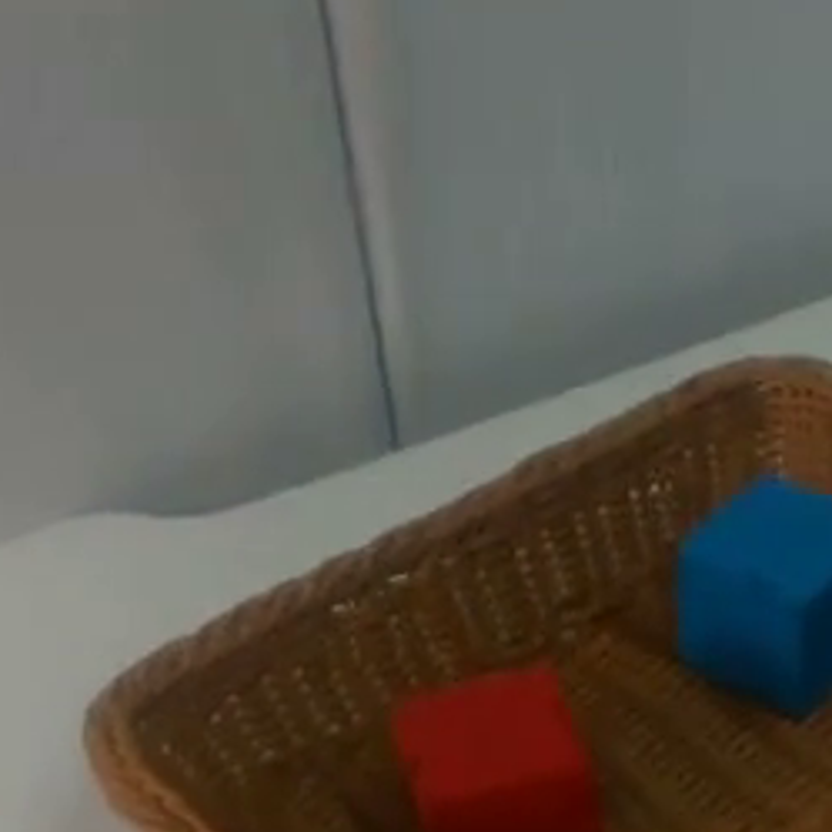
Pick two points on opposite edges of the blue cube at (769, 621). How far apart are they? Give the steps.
Physical size ≈ 7.0 cm
Edge pixels: (738, 693), (827, 495)
Apparent size = sqrt((827 - 738)^2 + (693 - 495)^2) = 217 px
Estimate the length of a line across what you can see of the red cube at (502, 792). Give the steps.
Physical size ≈ 5.0 cm
Edge pixels: (419, 816), (589, 768)
Apparent size = sqrt((589 - 419)^2 + (816 - 768)^2) = 177 px
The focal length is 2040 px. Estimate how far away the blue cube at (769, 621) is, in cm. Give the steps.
Depth = focal length * physical size / apparent size = 2040 * 7.0 / 217 = 65.8 cm
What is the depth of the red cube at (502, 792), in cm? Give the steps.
Depth = focal length * physical size / apparent size = 2040 * 5.0 / 177 = 57.6 cm
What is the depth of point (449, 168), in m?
0.78
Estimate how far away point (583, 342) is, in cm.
86.4
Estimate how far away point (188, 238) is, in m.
0.74
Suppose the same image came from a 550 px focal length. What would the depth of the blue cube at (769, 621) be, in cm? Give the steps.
Depth = focal length * physical size / apparent size = 550 * 7.0 / 217 = 17.7 cm
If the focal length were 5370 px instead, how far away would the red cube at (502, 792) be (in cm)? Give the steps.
Depth = focal length * physical size / apparent size = 5370 * 5.0 / 177 = 151.7 cm
